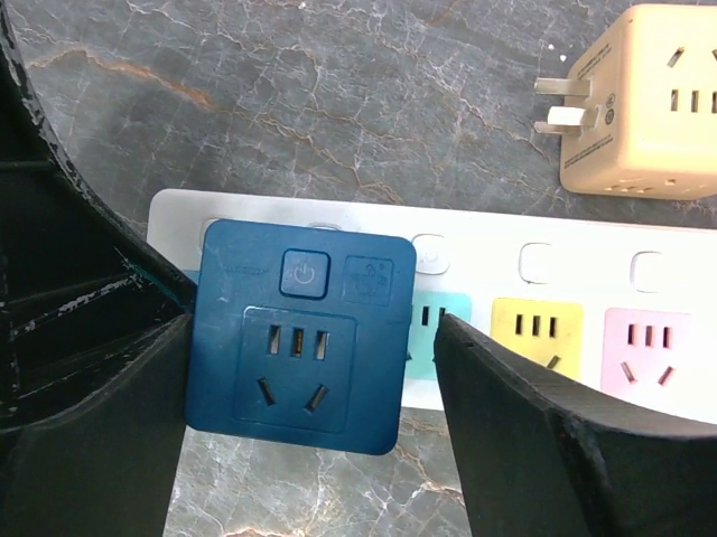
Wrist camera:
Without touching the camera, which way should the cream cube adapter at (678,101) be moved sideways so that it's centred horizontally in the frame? Left.
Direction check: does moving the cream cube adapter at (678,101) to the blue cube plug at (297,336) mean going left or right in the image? Left.
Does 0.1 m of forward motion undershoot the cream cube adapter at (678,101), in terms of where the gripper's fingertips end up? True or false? False.
